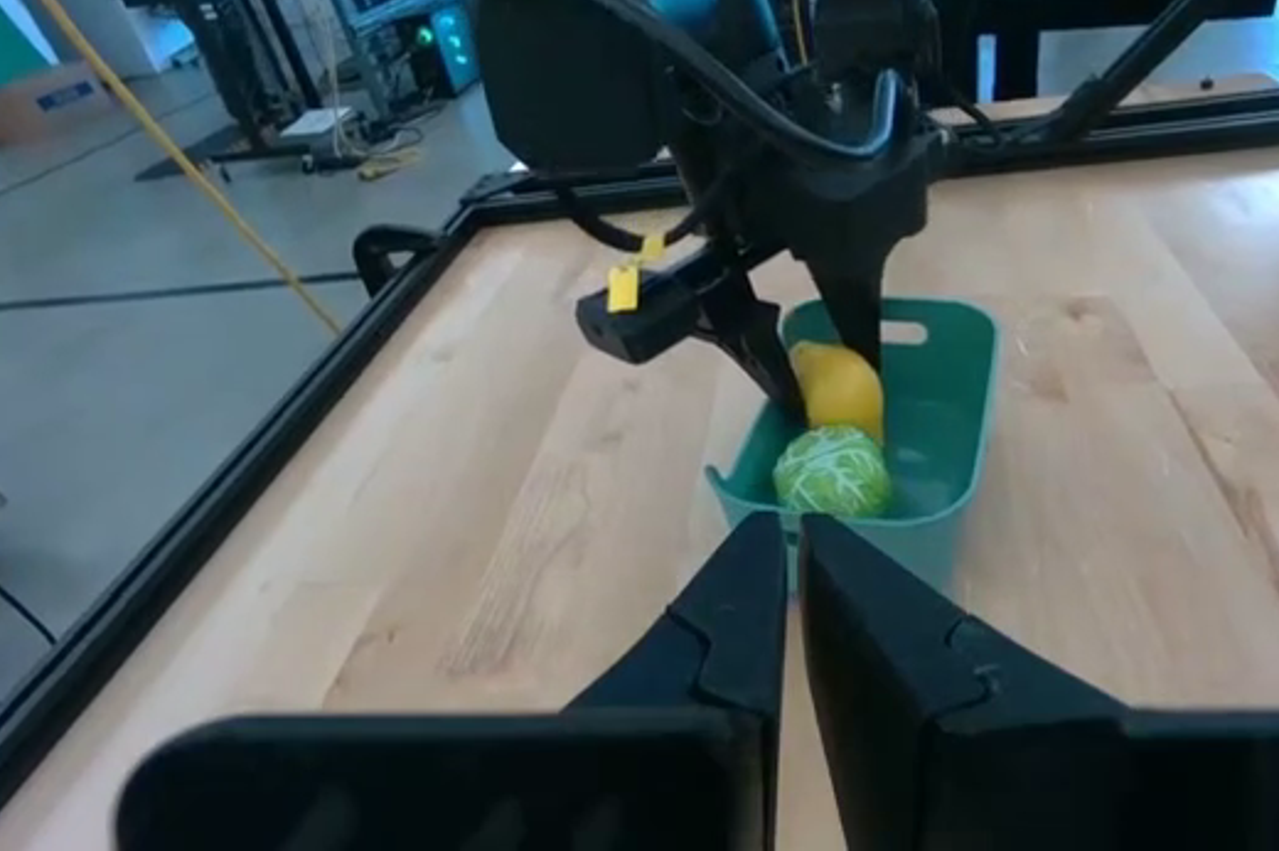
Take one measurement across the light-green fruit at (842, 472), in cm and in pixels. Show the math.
Physical span ≈ 4.7 cm
Edge pixels: (773, 472), (886, 472)
Apparent span = 886 - 773 = 113 px
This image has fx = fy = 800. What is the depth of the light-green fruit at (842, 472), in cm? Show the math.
Distance = focal length * physical span / apparent span = 800 * 4.7 / 113 = 33.3 cm
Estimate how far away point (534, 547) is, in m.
0.379
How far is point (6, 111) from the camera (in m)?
4.911
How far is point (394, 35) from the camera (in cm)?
451.7
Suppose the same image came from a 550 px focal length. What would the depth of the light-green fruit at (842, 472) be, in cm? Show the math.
Distance = focal length * physical span / apparent span = 550 * 4.7 / 113 = 22.9 cm
